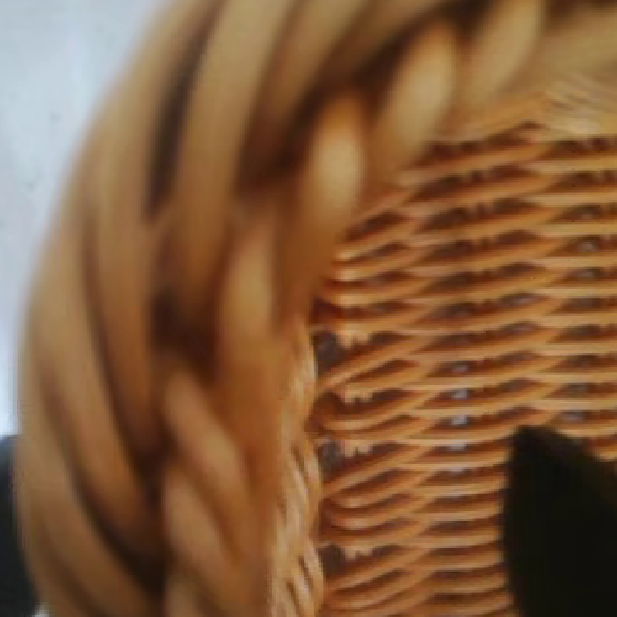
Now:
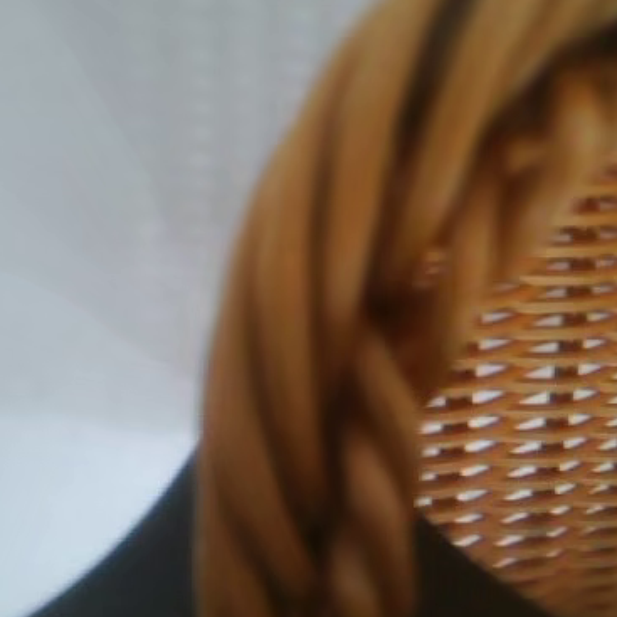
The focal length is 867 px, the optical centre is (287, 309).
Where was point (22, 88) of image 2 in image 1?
out of view
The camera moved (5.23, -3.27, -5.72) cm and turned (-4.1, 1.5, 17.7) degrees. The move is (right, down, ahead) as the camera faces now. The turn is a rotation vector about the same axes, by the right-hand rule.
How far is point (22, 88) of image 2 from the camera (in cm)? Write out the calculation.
Same point in image 1: out of view, so can't triangulate
Estimated depth ≈ 19.5 cm
